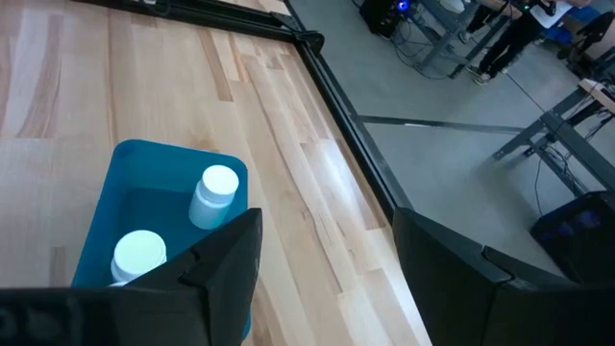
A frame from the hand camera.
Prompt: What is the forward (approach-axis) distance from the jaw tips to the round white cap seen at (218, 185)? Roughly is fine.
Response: 18 centimetres.

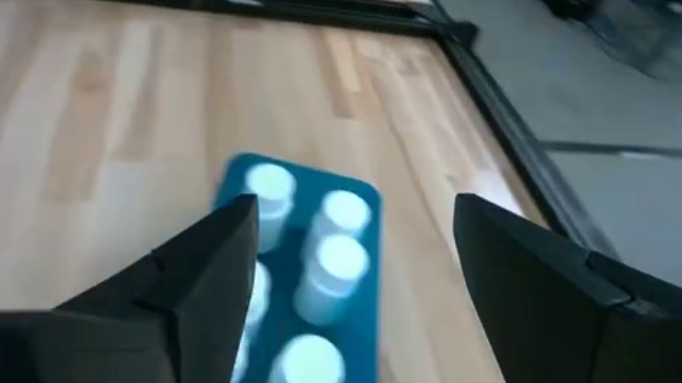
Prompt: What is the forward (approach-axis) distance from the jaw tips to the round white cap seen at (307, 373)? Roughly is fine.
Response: 10 centimetres.

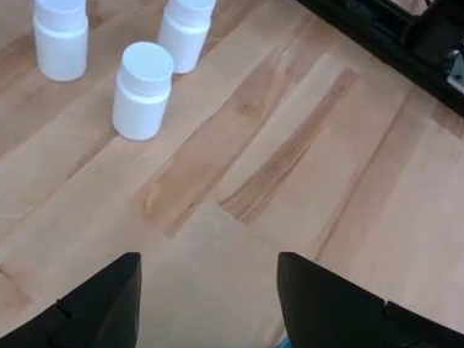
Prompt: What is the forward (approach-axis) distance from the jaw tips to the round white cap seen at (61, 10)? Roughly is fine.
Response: 21 centimetres.

